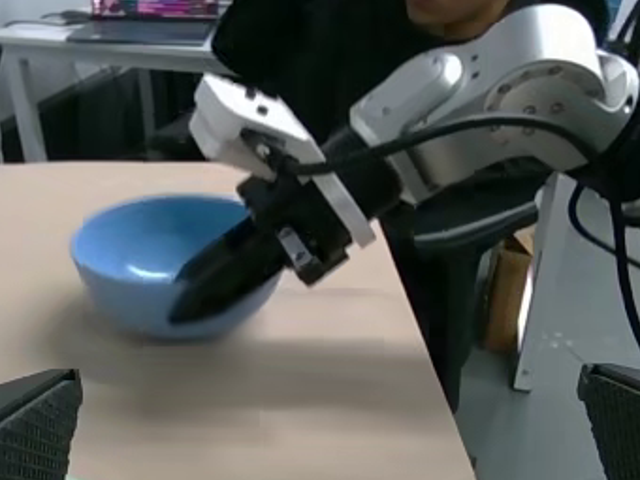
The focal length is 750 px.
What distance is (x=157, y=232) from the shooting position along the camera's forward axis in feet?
1.601

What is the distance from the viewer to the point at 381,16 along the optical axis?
0.977m

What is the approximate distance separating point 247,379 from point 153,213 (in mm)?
145

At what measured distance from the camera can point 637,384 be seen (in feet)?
0.303

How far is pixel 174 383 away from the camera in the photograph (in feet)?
1.292

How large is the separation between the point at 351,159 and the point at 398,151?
0.022 m

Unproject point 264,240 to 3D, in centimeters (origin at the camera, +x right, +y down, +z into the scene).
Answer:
(-2.9, 0.1, 38.1)

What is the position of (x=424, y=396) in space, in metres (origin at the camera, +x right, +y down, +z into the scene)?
(0.055, 0.084, 0.395)

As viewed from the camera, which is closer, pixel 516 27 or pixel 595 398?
pixel 595 398

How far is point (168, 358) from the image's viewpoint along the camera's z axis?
16.35 inches

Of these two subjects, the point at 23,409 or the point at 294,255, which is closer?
the point at 23,409

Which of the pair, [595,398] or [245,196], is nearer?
[595,398]

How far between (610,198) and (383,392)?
0.512 ft

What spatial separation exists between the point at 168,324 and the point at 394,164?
148 millimetres

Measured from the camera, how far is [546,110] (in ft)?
1.184

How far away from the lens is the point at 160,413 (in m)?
0.371

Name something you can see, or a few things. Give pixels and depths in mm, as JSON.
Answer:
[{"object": "blue bowl", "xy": [142, 240], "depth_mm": 488}]

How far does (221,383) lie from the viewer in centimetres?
39.6
